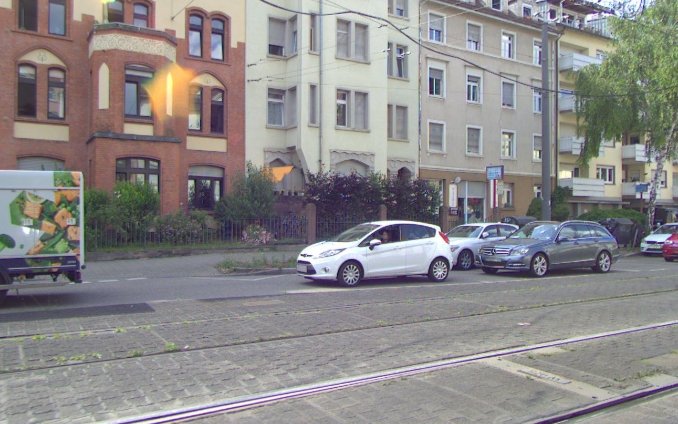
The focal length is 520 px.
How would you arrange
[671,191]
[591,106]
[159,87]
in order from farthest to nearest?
[671,191] > [591,106] > [159,87]

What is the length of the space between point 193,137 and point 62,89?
19.1 ft

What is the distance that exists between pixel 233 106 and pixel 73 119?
24.0 feet

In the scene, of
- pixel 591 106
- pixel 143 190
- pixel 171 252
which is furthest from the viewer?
pixel 591 106

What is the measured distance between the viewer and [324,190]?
67.8 ft

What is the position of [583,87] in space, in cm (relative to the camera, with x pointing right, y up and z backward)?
(1162, 575, -2612)

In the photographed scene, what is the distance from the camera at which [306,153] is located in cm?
2518

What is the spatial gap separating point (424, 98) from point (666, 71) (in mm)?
12040

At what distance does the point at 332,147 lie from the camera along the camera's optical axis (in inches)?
1024

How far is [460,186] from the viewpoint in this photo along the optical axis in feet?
111

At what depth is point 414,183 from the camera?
77.6ft

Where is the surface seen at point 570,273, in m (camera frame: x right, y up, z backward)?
(5.39, -1.40, -12.82)

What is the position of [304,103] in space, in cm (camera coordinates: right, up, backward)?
(-169, 505, -2502)

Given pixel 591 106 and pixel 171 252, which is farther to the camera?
pixel 591 106

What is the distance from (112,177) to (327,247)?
471 inches

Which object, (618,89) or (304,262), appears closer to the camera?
(304,262)

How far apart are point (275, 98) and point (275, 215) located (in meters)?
6.44

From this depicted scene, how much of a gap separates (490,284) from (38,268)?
850cm

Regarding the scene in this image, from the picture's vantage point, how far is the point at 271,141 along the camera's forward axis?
84.4ft

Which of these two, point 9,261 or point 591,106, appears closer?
point 9,261

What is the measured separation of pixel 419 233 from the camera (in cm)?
1265

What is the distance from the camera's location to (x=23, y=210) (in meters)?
8.23

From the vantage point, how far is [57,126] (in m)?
20.2
